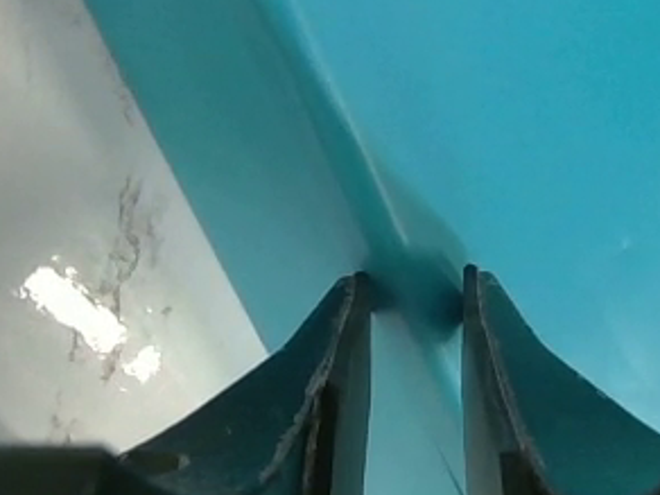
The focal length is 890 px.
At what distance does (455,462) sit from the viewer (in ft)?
0.534

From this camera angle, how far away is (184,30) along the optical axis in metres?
0.142

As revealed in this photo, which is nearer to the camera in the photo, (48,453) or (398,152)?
(48,453)

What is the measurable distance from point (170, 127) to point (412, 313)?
0.059 m

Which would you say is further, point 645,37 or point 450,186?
point 645,37

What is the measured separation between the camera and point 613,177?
171 mm

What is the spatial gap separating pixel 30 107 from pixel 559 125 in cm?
9.6

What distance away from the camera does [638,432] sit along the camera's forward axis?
0.080 meters

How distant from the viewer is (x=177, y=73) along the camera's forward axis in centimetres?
15.3

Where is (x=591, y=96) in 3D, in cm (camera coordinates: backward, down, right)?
(-16.3, -2.9, 5.0)

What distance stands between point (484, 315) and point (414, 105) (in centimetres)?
3.8

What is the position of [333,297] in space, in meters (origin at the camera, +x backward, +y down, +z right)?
(-0.130, 0.007, 0.001)

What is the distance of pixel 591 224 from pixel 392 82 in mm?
58

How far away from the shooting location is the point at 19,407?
17.4 cm

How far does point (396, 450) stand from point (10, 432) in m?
0.072

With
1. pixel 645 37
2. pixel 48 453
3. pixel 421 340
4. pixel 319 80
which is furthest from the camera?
pixel 645 37

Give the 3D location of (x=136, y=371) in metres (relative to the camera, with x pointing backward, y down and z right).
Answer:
(-0.189, 0.025, -0.039)

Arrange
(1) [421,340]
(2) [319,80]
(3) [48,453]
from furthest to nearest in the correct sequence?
(1) [421,340] > (2) [319,80] > (3) [48,453]

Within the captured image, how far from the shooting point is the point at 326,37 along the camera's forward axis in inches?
4.95

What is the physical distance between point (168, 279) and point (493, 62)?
0.274 feet

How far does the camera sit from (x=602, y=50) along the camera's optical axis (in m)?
0.162

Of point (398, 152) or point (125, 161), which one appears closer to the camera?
point (398, 152)

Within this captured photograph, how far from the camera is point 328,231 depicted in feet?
0.482
